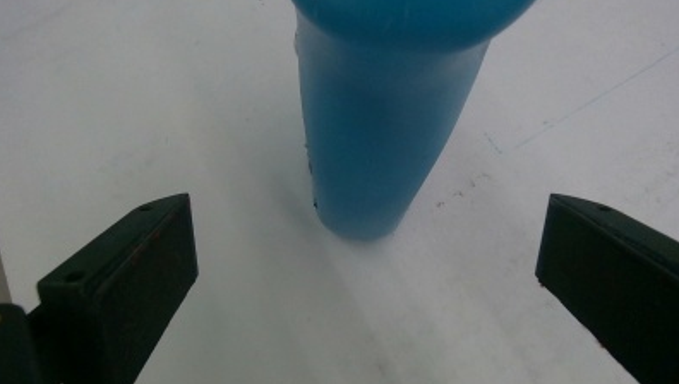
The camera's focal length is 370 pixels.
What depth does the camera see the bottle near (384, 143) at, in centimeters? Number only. 8.1
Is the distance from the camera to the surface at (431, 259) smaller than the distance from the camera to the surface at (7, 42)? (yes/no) yes
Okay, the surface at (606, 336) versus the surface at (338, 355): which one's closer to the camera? surface at (606, 336)
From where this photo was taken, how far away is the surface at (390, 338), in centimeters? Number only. 17.1
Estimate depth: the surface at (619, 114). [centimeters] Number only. 20.8
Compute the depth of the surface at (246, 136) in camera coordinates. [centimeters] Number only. 20.6
